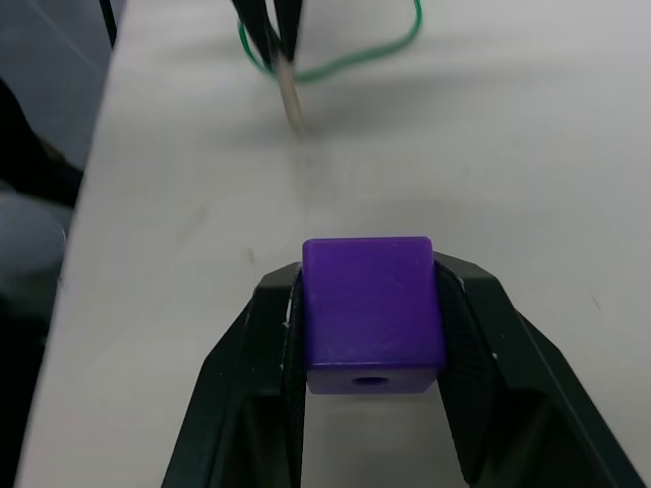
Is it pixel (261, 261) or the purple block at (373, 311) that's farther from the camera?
pixel (261, 261)

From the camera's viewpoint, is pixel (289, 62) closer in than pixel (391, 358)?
nope

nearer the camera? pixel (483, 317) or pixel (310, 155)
pixel (483, 317)

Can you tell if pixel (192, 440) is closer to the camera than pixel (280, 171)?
yep

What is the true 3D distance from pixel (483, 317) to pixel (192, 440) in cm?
roughly 4.9 cm

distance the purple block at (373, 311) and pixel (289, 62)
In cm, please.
roughly 8.0 cm

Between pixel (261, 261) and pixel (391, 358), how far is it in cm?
roughly 6.9 cm

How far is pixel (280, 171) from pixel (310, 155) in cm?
roughly 1.3 cm

